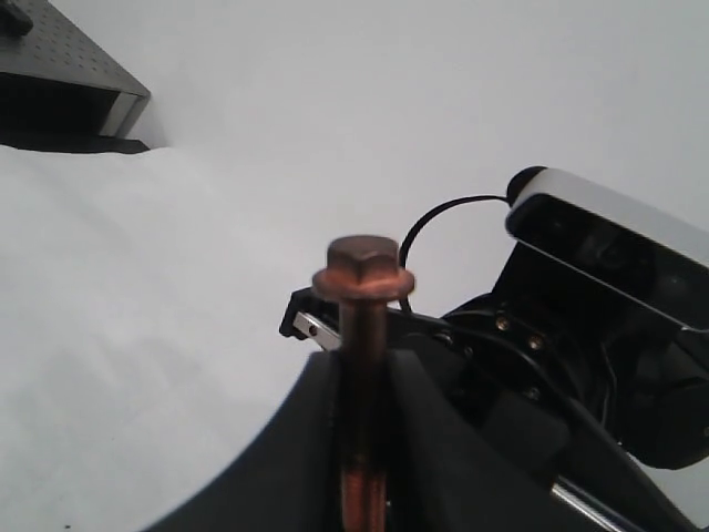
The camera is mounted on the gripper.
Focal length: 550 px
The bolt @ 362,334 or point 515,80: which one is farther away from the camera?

Point 515,80.

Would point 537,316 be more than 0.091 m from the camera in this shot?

Yep.

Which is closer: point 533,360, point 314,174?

Point 533,360.

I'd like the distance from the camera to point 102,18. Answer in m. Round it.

0.83 m.

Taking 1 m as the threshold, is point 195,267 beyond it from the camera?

Nope.

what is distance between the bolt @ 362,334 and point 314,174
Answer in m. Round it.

0.68 m.

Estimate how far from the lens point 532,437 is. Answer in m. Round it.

0.15 m.

